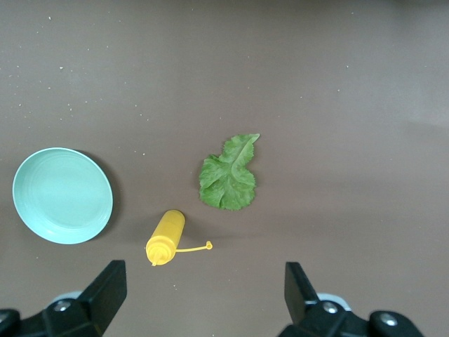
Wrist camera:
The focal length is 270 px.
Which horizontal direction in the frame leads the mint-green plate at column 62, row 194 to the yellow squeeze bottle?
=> Right
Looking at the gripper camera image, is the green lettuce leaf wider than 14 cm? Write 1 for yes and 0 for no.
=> 0
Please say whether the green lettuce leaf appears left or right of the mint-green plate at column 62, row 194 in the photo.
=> Right
